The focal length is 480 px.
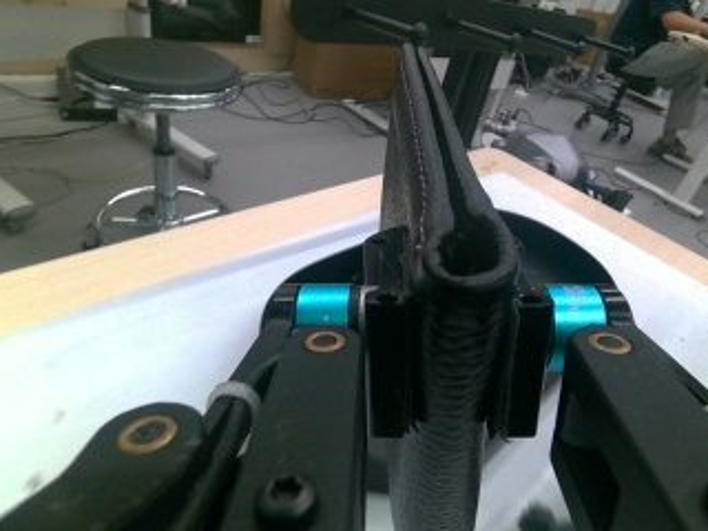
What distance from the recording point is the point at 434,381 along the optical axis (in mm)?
82

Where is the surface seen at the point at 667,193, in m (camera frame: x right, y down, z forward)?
(1.663, -0.382, 2.401)

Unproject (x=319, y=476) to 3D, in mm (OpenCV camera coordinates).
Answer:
(-3, 22, 50)

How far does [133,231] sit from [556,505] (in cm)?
127.7

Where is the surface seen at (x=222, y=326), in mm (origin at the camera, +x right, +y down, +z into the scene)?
(-78, 37, 296)

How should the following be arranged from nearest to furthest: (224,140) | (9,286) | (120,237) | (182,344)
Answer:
(182,344) → (9,286) → (120,237) → (224,140)

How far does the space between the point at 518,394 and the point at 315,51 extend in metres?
2.56

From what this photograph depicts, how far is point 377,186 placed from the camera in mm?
506

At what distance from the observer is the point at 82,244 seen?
125.7 centimetres

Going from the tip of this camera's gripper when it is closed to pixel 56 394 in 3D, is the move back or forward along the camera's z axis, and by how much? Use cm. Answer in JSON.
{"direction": "forward", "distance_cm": 13.2}

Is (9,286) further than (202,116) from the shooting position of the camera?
No

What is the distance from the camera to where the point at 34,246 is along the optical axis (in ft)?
4.18

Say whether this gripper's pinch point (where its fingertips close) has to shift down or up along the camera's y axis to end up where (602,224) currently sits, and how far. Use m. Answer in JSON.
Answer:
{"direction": "up", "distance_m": 0.056}

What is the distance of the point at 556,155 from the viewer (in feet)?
6.40

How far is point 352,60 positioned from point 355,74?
0.224ft

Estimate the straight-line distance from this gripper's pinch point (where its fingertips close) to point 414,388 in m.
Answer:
0.03

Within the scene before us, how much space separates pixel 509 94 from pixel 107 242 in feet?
9.55

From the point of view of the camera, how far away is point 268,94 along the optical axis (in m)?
2.46

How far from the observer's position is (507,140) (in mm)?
2102

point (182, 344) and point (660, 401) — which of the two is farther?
point (182, 344)

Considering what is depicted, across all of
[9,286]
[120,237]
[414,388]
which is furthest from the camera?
[120,237]

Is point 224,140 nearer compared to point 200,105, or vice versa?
point 200,105

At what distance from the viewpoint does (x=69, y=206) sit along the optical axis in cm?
142.7

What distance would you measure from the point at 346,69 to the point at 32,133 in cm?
140.0

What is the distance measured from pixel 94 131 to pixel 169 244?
5.551 ft

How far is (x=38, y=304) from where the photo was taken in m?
0.31

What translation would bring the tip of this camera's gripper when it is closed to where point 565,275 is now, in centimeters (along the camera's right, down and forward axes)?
(16.2, 0.1, 28.6)
